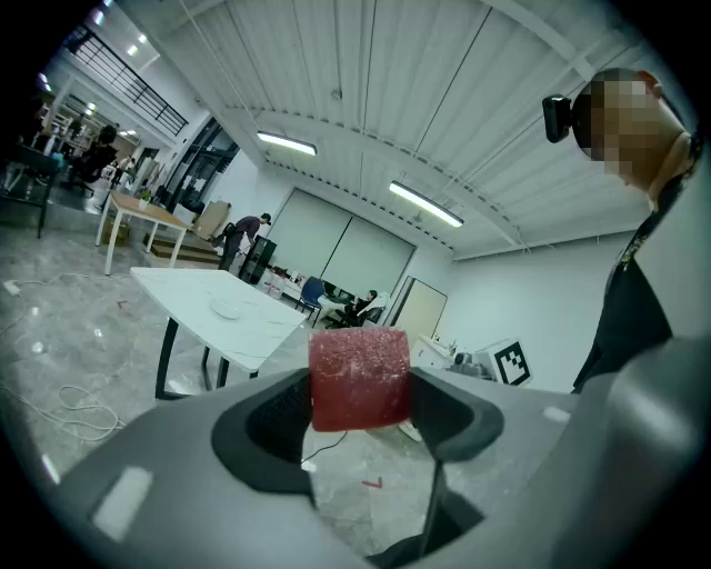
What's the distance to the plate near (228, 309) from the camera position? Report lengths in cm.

Its depth is about 60.9 cm.

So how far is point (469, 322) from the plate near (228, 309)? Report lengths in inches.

Around 123.4 in.

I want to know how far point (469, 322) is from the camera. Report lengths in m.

Roughly 2.501 m.

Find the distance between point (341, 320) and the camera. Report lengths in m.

Around 3.575 m.

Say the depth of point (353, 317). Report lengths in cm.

Roughly 323.9 cm.

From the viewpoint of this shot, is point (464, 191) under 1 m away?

nope

